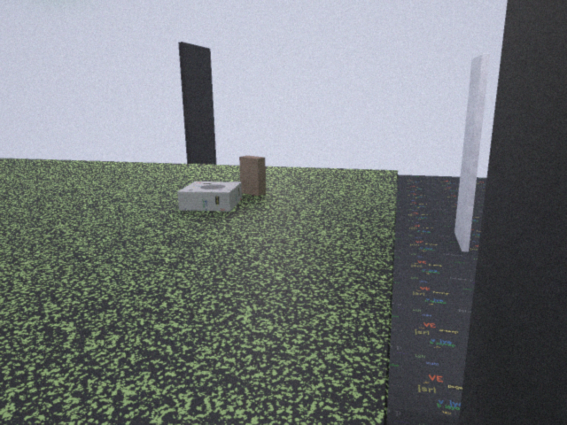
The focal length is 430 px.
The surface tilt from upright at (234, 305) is 90°.
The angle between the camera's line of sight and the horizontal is 15°.
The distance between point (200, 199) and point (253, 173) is 6 in.
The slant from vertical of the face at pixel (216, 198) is 0°.
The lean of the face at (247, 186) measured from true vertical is 0°.
